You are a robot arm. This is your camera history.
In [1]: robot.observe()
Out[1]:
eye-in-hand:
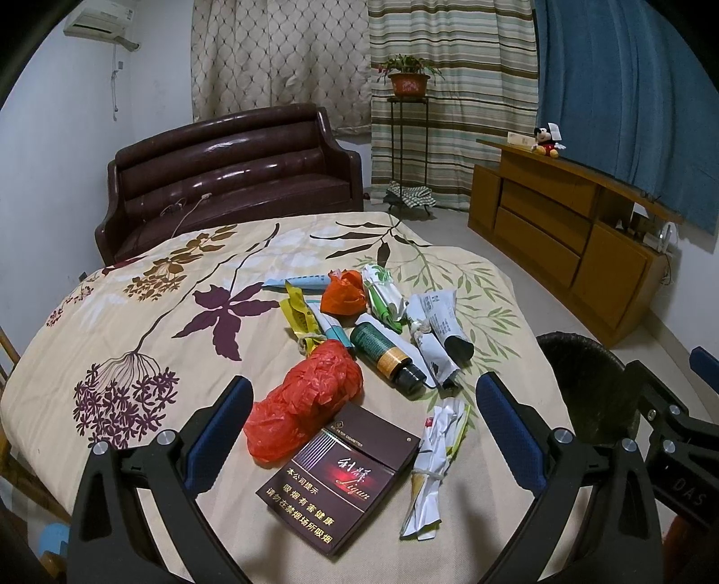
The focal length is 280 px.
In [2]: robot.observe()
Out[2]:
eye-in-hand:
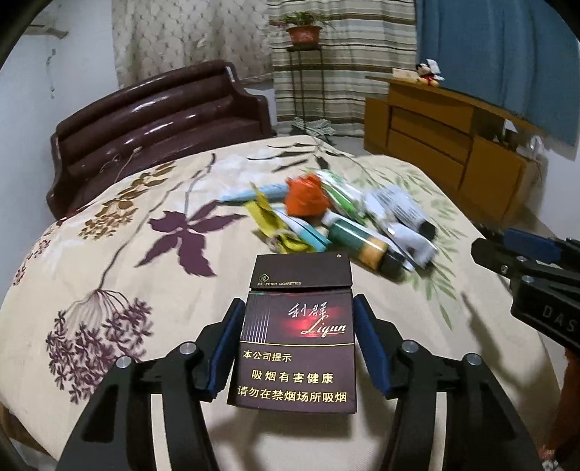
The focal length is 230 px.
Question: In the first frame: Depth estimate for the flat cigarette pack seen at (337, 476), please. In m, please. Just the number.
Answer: 0.13

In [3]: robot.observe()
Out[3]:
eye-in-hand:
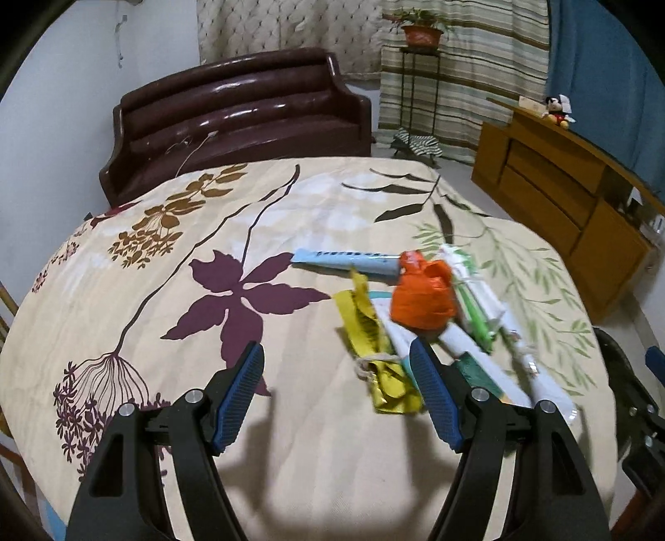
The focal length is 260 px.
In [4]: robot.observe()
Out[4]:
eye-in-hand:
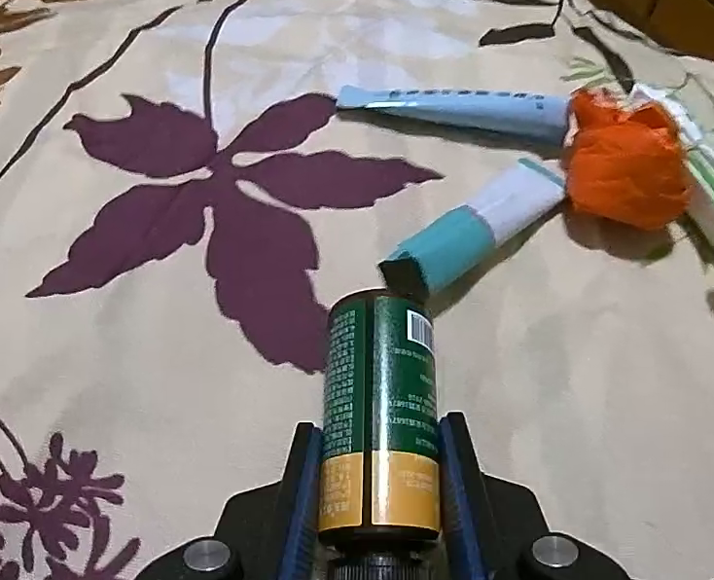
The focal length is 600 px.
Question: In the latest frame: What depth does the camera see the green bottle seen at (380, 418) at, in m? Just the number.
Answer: 0.11

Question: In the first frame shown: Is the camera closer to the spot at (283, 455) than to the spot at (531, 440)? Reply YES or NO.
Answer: NO

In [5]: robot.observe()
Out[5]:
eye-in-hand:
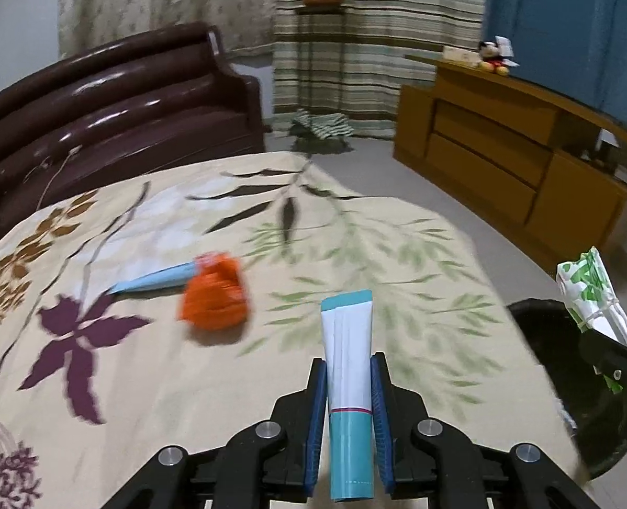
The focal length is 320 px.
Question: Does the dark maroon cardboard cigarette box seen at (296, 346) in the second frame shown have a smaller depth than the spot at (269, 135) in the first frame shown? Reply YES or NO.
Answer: YES

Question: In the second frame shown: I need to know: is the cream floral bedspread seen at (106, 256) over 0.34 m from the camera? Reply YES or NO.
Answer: NO

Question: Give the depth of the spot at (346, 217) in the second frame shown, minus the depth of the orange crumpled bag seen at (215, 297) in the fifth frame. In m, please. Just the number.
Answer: 0.04

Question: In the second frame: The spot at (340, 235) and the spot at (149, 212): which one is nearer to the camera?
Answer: spot at (340, 235)

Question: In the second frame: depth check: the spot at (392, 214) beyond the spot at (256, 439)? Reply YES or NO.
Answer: YES

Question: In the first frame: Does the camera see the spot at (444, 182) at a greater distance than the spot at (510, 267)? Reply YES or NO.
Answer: YES

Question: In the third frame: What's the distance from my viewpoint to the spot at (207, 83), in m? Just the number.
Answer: 1.36

